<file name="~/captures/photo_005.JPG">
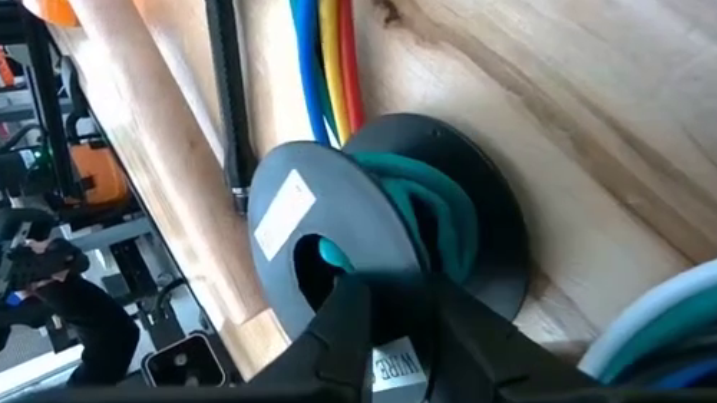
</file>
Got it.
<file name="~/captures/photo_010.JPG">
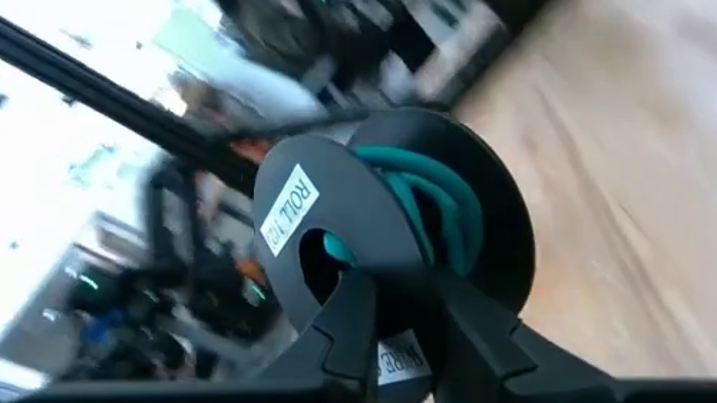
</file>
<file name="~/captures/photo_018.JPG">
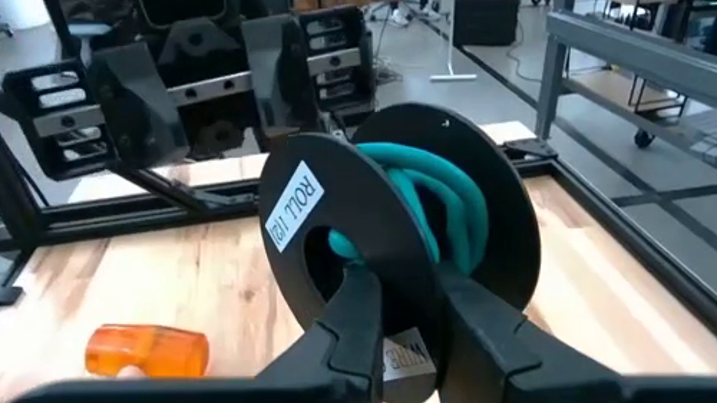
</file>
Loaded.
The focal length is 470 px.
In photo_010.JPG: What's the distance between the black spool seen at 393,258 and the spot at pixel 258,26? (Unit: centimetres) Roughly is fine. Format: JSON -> {"result_cm": 265}
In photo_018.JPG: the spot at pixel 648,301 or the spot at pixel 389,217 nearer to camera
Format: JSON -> {"result": "spot at pixel 389,217"}
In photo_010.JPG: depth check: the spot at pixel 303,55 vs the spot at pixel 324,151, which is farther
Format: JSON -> {"result": "spot at pixel 303,55"}
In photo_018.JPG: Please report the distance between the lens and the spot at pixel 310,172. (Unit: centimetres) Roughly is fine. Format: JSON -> {"result_cm": 10}
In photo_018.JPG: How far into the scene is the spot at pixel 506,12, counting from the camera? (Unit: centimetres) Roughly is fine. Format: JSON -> {"result_cm": 389}
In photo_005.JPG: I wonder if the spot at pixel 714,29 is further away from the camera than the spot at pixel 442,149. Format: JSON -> {"result": false}
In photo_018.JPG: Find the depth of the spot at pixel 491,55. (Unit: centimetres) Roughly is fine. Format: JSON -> {"result_cm": 384}
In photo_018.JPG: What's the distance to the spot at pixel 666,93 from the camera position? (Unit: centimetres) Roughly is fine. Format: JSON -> {"result_cm": 173}
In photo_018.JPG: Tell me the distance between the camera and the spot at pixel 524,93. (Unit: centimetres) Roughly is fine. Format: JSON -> {"result_cm": 308}
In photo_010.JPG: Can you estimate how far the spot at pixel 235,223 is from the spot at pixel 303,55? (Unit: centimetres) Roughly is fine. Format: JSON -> {"result_cm": 186}
